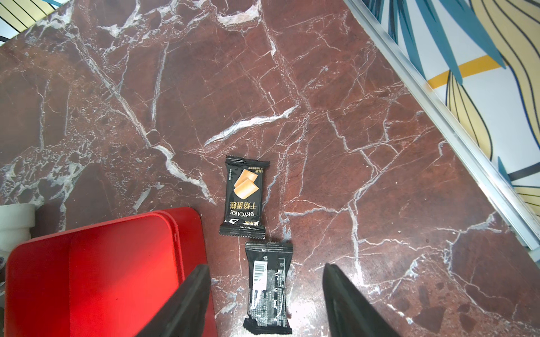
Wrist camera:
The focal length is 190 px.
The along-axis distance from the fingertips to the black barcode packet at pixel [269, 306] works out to 56 millimetres.
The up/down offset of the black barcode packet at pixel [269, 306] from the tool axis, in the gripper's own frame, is 129 millimetres down.
